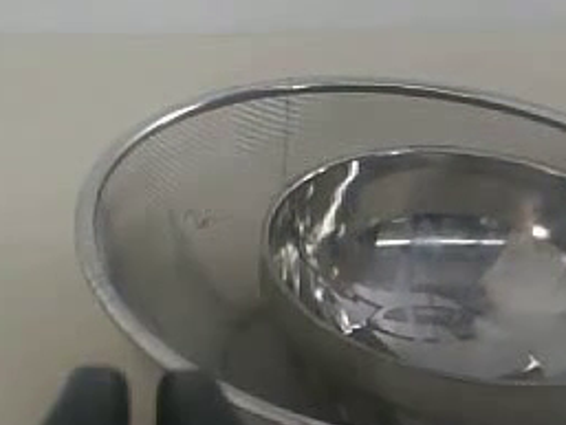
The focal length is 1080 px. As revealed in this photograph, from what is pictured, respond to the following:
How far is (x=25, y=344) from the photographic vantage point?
1.352ft

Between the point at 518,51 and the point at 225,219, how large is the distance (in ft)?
1.047

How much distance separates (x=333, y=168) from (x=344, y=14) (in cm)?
28.5

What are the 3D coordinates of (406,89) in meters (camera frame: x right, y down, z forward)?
(0.049, -0.050, 0.447)

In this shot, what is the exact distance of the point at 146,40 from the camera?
2.182ft

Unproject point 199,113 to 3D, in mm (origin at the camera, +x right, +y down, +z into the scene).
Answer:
(-32, -39, 419)

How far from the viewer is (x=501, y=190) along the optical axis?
0.427m

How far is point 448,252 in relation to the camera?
0.430 m

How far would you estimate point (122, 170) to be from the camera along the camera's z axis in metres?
0.378

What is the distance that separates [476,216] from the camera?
16.97 inches

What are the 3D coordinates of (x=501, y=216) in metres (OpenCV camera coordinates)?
(0.083, 0.002, 0.429)

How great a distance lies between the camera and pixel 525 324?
1.336ft

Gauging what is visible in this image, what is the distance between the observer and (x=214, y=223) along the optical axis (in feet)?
1.361

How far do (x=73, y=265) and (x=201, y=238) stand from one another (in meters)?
0.080

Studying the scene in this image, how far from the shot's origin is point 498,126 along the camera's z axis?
1.447ft

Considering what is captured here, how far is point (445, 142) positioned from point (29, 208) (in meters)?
0.191
